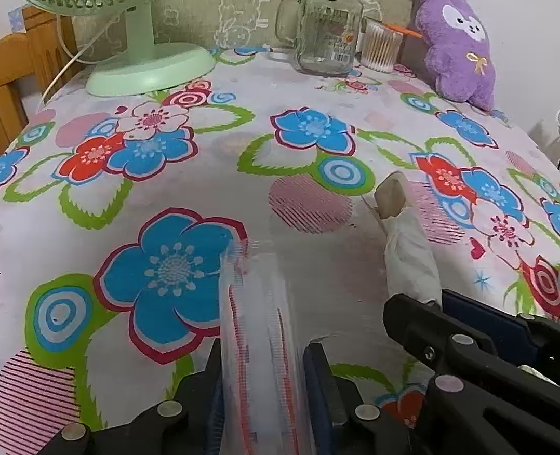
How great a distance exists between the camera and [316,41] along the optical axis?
0.34 meters

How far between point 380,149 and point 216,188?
144 mm

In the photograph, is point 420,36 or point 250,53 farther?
point 250,53

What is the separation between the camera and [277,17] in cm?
43.2

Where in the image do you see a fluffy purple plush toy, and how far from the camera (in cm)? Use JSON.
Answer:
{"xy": [462, 50], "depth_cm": 36.5}

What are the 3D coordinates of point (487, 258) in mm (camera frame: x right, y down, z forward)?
(143, 17, 187)

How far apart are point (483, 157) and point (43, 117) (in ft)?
1.61

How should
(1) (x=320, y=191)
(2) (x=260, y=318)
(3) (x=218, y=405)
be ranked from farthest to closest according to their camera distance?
1. (1) (x=320, y=191)
2. (2) (x=260, y=318)
3. (3) (x=218, y=405)

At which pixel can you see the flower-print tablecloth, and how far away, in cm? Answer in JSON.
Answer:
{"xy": [169, 196], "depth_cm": 19.6}

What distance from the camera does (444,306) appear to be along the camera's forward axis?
0.385 feet

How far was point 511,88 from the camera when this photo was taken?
534 mm

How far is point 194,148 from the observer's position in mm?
236

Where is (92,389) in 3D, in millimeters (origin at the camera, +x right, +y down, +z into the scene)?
(-83, 69, 109)

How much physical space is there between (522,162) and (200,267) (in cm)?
38.6

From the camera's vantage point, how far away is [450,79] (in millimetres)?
385

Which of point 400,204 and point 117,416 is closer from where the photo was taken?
point 117,416

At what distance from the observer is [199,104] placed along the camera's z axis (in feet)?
0.96

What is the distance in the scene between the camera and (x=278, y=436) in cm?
7.7

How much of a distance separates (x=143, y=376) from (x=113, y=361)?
17mm
